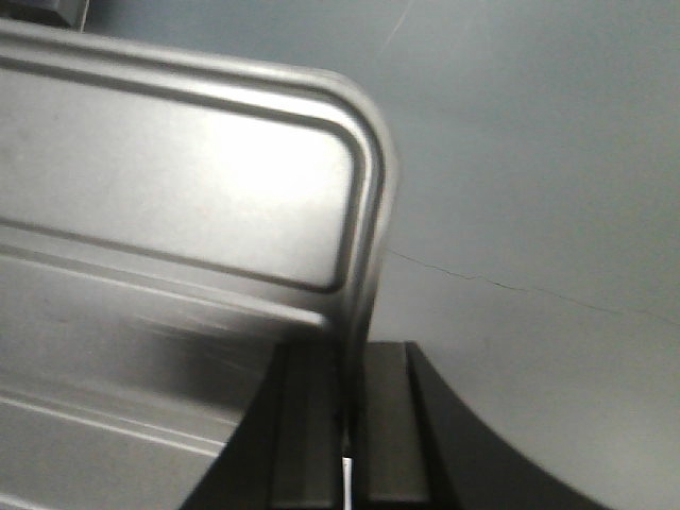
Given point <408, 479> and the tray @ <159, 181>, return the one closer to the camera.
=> point <408, 479>
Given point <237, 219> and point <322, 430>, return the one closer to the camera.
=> point <322, 430>
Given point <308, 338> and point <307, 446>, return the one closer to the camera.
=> point <307, 446>
